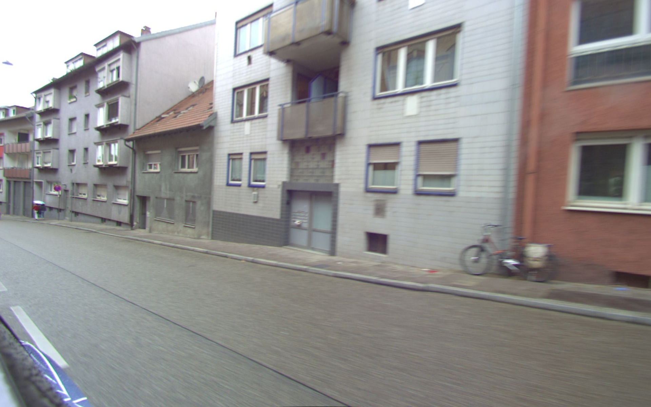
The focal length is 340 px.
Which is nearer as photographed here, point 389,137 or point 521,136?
point 521,136

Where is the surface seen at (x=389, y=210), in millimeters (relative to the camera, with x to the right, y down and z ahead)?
(1899, 222, 9350)

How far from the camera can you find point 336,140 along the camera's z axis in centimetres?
1094

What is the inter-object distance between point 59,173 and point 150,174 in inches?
735

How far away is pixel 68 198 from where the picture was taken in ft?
99.4

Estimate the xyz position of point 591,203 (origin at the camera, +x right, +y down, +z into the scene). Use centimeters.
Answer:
(529, 3, 660)

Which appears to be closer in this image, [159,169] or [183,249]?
[183,249]

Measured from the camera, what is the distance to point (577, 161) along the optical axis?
675 cm

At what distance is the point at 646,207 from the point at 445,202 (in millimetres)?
3576

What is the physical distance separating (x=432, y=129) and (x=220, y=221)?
32.8 ft

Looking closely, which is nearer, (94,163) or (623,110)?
(623,110)

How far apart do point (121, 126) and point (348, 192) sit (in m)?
18.9

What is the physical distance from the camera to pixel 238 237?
46.0 feet

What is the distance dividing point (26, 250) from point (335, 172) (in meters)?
11.3

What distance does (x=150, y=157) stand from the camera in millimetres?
20486

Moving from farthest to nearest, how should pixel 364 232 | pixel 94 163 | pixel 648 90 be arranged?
1. pixel 94 163
2. pixel 364 232
3. pixel 648 90

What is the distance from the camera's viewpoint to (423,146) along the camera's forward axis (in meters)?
8.77

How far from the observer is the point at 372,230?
31.8ft

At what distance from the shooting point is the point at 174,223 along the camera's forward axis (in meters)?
17.7

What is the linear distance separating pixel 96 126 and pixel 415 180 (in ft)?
89.1

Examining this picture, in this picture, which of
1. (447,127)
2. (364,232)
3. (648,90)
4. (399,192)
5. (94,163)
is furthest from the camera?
(94,163)

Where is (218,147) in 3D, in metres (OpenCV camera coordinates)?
(-4.58, -2.40, 15.13)

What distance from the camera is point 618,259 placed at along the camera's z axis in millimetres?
6152
